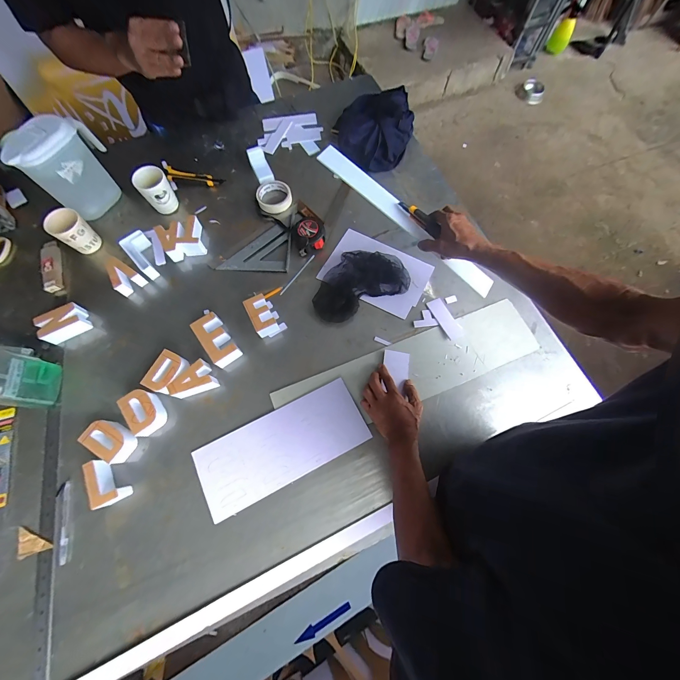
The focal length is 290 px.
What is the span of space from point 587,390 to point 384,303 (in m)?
0.490

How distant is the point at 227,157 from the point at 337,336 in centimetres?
65.0

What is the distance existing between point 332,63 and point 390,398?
2.484m

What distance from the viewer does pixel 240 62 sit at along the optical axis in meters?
0.875

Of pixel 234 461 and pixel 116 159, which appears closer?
pixel 234 461

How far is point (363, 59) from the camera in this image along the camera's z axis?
1.959m

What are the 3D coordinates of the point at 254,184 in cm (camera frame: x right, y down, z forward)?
(-23.1, -42.3, 79.6)

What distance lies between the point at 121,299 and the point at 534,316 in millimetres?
1010

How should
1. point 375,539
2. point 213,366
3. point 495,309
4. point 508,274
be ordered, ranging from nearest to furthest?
point 508,274
point 375,539
point 213,366
point 495,309

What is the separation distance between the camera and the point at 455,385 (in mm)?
648

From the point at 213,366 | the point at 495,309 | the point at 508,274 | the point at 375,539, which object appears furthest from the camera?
the point at 495,309

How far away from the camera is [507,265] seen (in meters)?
0.500

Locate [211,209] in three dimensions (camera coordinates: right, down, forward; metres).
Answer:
(-0.354, -0.359, 0.806)

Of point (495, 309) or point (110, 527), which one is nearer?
point (110, 527)

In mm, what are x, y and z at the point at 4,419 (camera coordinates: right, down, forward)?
(-685, 163, 600)

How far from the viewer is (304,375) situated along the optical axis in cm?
65.0

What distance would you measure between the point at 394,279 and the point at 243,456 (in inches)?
20.40

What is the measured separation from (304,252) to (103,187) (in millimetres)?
537

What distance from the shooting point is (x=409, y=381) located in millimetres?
640

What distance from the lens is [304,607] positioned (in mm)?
1087

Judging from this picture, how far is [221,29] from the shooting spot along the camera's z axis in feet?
2.493

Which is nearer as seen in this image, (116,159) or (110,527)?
(110,527)

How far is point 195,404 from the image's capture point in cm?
63.0
